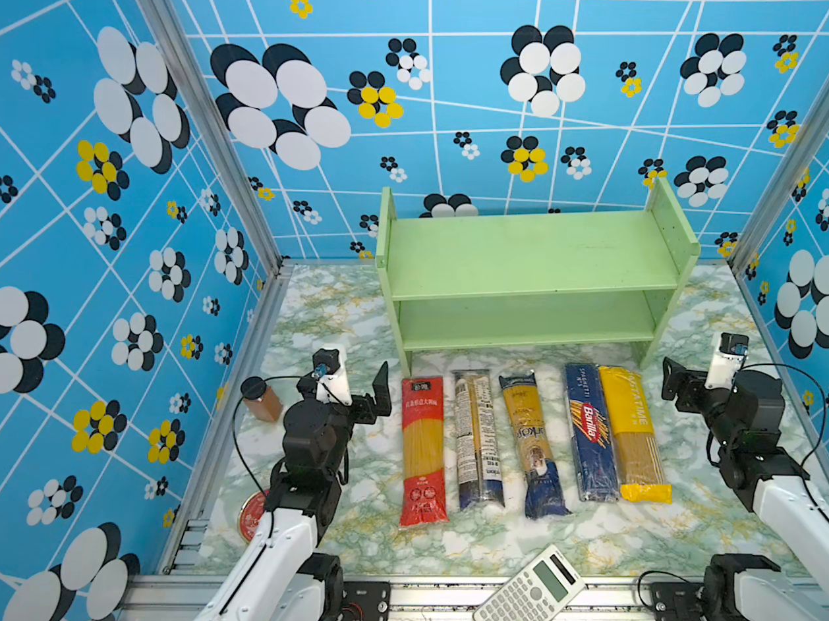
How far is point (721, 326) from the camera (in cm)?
110.0
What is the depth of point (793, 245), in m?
1.07
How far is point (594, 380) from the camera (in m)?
0.98
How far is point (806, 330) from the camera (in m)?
0.99
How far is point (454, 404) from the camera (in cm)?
96.1
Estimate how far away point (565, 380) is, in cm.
98.6
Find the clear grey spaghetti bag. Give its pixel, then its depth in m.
(479, 462), 0.869 m
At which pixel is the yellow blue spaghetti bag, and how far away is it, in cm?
(543, 494), 82.6 cm
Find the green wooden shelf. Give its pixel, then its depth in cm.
(491, 286), 80.9 cm
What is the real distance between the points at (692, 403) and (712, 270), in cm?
55.1
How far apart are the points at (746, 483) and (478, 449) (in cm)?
43.4
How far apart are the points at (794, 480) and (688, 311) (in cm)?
58.8
